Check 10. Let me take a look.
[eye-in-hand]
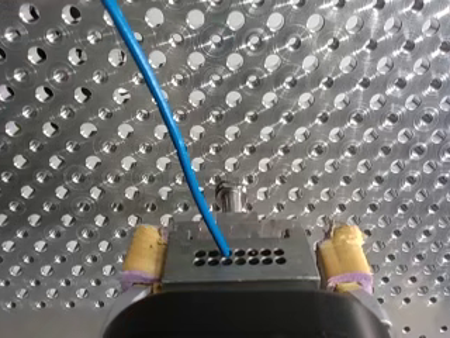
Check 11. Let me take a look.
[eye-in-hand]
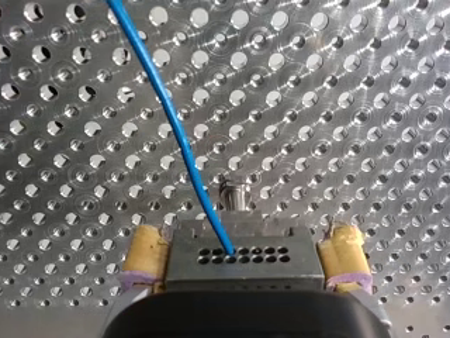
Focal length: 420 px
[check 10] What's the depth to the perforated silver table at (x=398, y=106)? 23.6 centimetres.
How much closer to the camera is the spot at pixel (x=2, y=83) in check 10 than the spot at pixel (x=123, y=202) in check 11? 3.5 centimetres.
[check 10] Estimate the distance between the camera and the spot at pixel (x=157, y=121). 23.7 centimetres.
